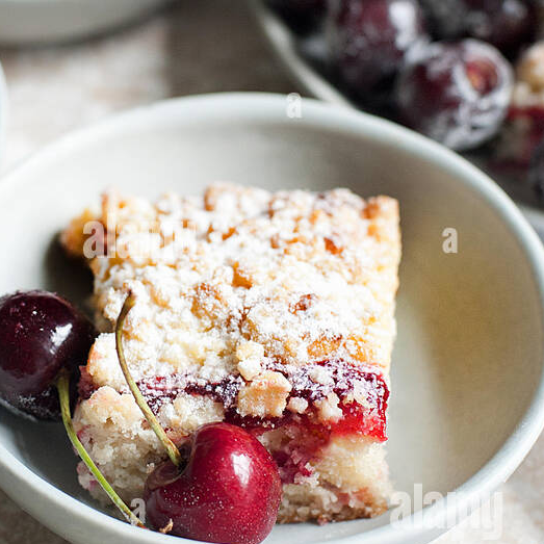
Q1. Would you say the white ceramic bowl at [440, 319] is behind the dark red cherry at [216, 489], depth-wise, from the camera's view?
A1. yep

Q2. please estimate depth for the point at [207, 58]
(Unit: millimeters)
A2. It's 521 mm away.

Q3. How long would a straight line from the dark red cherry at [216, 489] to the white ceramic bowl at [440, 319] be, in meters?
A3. Approximately 0.090 m.

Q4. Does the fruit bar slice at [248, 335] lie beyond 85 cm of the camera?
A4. nope

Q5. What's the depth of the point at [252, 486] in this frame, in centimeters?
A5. The camera is 36.2 cm from the point at [252, 486].

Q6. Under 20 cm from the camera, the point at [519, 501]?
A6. nope

